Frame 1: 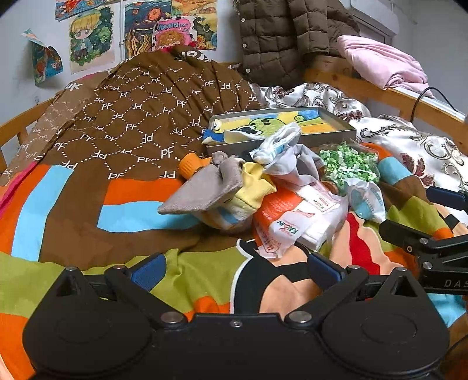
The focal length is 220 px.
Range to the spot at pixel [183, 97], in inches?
Roughly 23.4in.
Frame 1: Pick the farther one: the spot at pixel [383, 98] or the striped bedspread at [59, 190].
The spot at pixel [383, 98].
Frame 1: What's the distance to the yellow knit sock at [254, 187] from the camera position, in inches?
The camera is 9.7in from the yellow knit sock at [254, 187].
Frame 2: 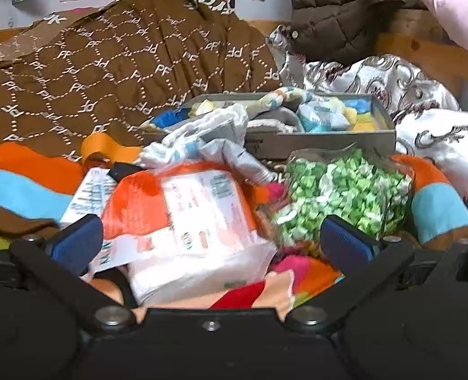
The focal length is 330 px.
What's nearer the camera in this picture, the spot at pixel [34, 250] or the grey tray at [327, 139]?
The spot at pixel [34, 250] is nearer the lens.
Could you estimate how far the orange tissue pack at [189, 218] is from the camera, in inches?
Roughly 10.2in from the viewpoint.
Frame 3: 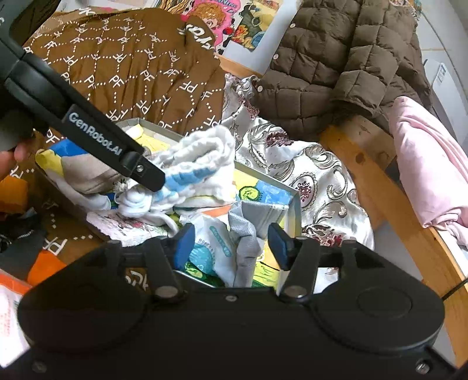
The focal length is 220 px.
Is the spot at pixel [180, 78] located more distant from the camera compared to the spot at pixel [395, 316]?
Yes
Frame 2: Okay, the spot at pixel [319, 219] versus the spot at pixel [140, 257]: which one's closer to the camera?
The spot at pixel [140, 257] is closest.
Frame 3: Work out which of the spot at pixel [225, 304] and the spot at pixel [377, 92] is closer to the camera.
It looks like the spot at pixel [225, 304] is nearer.
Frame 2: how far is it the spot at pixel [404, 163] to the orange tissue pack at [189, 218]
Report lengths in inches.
Close to 8.5in.
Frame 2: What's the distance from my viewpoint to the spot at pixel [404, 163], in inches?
Roughly 11.9in.
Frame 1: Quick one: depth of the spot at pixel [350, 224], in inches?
I'd say 10.5in.
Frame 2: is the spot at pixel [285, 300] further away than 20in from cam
No
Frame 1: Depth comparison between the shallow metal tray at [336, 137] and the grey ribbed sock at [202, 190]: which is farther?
The more distant is the shallow metal tray.
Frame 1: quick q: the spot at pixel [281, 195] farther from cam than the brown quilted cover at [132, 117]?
No
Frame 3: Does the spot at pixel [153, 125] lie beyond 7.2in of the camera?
Yes
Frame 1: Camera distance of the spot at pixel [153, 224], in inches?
About 10.6in from the camera.
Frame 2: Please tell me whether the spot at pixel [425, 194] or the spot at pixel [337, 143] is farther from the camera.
The more distant is the spot at pixel [337, 143].
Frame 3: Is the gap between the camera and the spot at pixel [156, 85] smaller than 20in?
Yes
